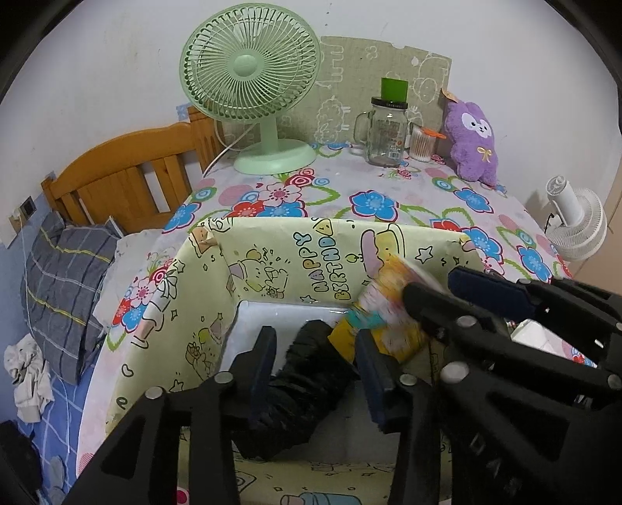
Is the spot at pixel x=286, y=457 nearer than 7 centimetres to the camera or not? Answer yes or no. No.
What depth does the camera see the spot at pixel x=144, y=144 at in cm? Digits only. 47.1
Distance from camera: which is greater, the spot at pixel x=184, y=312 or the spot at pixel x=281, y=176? spot at pixel x=281, y=176
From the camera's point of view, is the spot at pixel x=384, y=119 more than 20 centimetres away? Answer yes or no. Yes.
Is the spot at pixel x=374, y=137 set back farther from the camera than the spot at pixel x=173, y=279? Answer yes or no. Yes.
